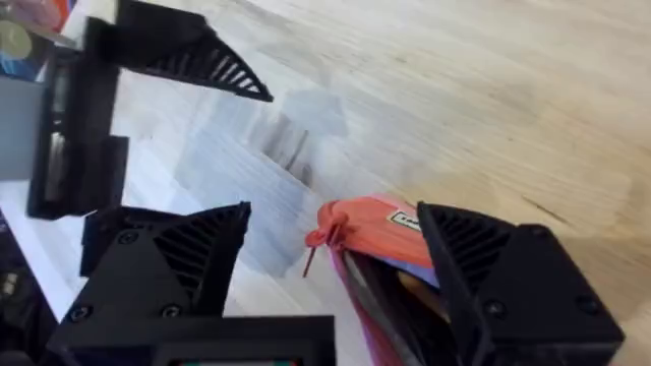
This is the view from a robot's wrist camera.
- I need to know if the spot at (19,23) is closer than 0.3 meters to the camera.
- No.
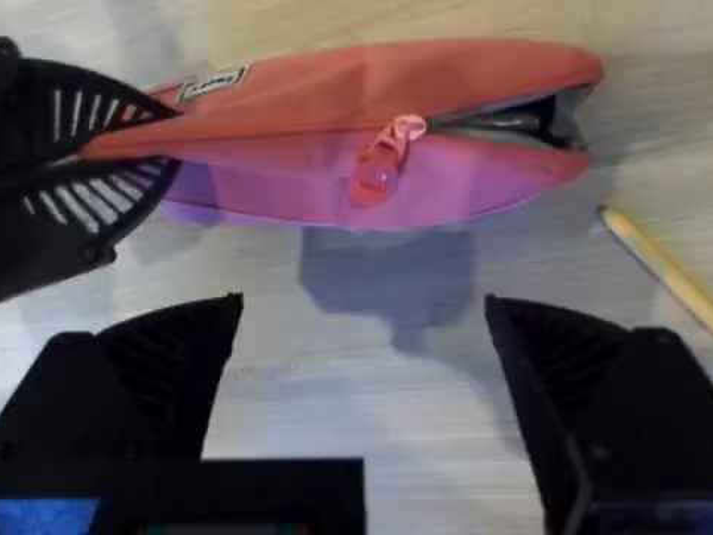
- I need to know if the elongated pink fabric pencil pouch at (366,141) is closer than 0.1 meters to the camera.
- No.
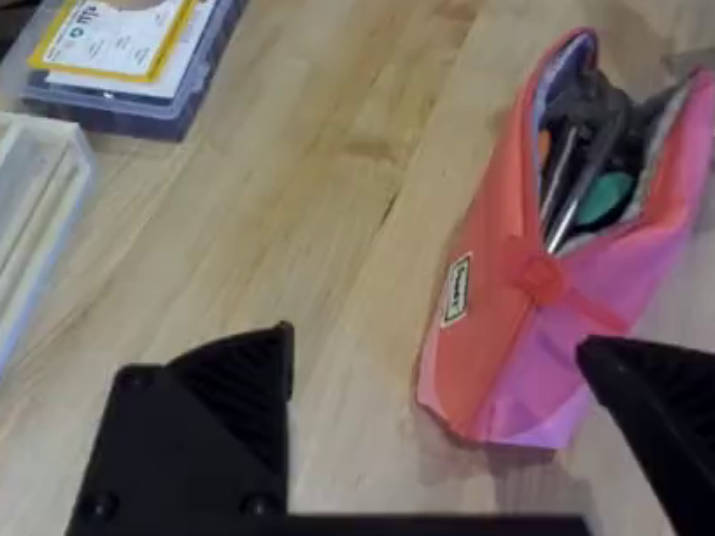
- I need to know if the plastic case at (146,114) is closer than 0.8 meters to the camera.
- Yes.
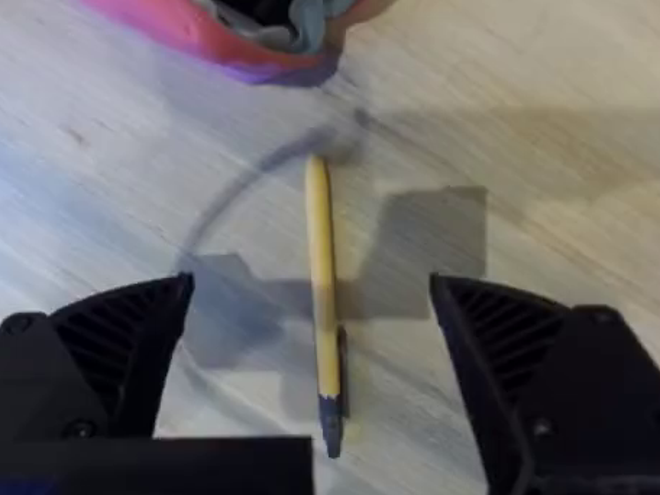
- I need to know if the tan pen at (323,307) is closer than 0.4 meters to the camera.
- Yes.
